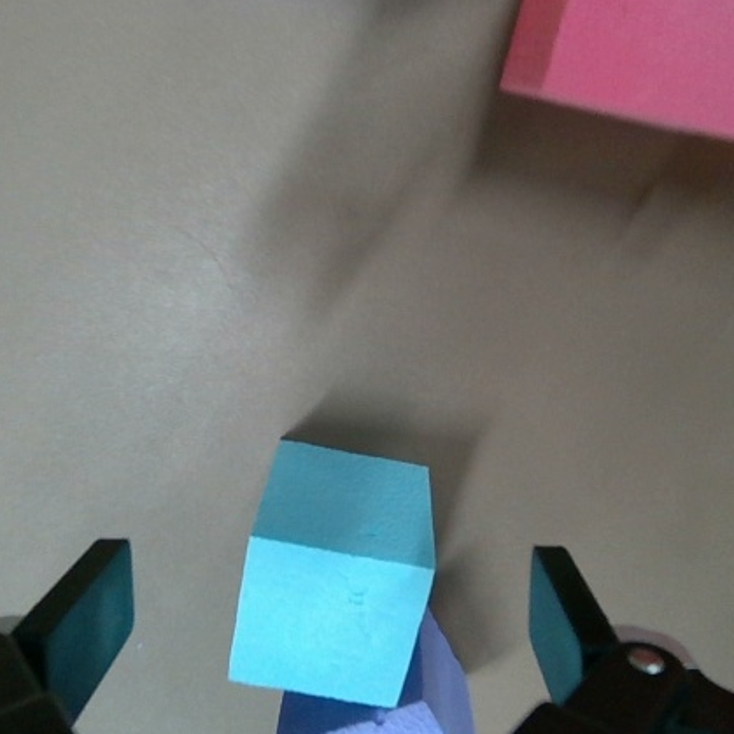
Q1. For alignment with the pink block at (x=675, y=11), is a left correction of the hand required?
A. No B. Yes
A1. A. No

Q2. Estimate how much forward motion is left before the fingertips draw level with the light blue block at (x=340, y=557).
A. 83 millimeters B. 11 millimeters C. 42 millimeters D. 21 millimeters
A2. C. 42 millimeters

